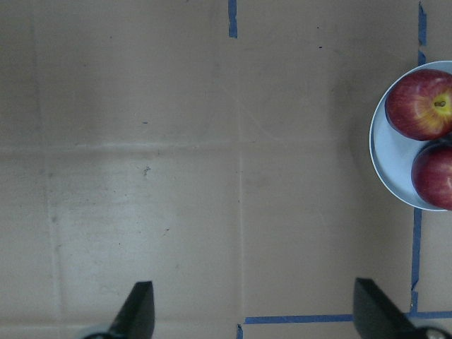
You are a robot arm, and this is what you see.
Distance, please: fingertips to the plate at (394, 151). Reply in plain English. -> Approximately 32.9 cm.
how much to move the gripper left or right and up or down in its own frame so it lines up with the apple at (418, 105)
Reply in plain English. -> It's 18.6 cm to the right and 10.6 cm up.
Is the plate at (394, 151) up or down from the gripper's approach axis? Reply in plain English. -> To aim directly at the plate at (394, 151), the end effector must shift, in its own frame, up.
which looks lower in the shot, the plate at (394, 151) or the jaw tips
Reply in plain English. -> The jaw tips are lower in the shot.
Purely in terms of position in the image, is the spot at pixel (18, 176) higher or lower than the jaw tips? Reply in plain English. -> The spot at pixel (18, 176) is higher in the image.
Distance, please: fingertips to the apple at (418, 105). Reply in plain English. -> Approximately 29.0 cm.
